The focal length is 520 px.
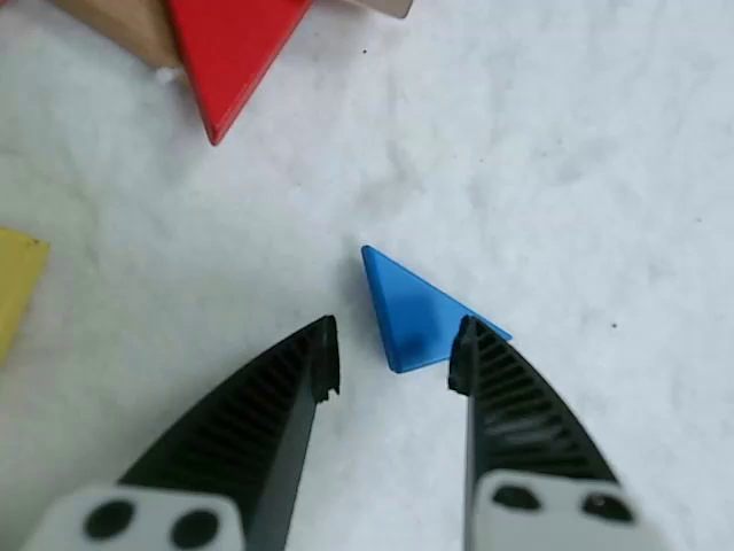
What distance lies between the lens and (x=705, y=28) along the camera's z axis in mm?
177

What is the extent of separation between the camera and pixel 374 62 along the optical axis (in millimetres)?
150

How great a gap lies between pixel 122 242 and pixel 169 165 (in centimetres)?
2.3

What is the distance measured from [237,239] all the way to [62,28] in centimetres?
7.0

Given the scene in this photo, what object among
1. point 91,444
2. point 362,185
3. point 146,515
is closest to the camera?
point 146,515

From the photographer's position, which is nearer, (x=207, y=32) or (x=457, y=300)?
(x=207, y=32)

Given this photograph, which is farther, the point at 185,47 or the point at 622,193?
the point at 622,193

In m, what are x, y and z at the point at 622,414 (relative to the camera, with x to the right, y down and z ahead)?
(0.073, 0.041, 0.155)

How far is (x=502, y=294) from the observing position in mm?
151

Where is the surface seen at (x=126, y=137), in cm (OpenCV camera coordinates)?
(-6.4, -3.6, 13.3)

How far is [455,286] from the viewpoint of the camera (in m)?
0.148

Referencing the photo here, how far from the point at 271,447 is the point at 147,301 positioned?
0.204ft

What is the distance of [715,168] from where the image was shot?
0.172 metres

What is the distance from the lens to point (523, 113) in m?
0.159

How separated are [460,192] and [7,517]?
0.140m

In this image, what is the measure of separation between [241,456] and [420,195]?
0.089 m

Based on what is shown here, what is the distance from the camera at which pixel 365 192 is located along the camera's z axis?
14.5 cm

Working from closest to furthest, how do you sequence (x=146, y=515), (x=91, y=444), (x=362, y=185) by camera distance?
(x=146, y=515)
(x=91, y=444)
(x=362, y=185)

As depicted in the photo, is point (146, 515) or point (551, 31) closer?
point (146, 515)

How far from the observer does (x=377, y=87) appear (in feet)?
0.490

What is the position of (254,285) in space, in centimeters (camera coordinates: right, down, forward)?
(-3.3, 0.2, 13.6)

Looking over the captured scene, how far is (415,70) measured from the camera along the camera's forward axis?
15.2cm

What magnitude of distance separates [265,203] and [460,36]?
0.257 feet
